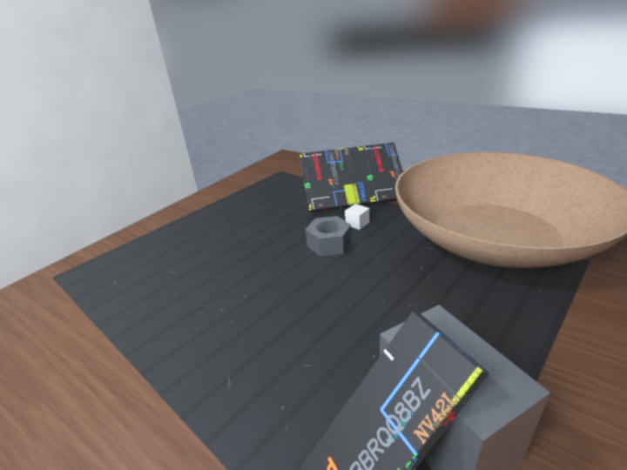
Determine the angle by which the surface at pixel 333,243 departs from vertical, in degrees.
0
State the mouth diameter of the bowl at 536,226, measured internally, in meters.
0.19
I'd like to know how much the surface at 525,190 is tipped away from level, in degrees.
42
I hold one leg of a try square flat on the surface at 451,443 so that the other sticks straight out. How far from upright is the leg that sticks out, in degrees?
90
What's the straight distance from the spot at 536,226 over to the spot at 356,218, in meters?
0.17
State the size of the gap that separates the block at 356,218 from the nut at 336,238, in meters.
0.02
